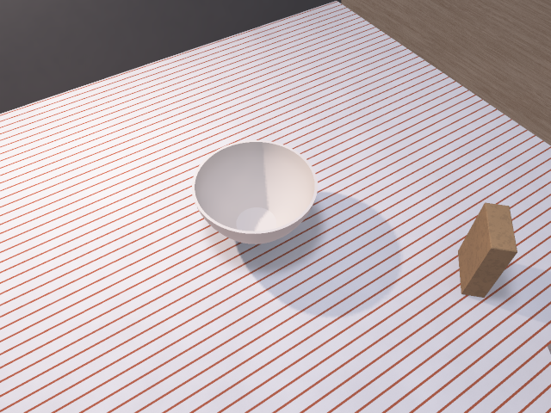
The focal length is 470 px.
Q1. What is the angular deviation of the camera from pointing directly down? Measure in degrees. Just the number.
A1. 39

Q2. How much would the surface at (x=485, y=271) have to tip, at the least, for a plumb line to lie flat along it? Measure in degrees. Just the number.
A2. 0

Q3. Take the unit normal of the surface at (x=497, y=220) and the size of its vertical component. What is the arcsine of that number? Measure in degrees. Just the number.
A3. 90

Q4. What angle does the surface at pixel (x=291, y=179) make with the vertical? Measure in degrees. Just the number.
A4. 29

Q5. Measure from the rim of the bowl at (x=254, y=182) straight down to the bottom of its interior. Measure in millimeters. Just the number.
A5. 67

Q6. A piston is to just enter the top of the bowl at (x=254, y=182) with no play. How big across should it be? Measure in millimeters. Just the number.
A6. 122

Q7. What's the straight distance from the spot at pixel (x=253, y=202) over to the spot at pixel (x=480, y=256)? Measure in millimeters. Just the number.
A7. 248

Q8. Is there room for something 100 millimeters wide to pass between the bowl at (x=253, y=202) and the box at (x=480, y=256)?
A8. yes

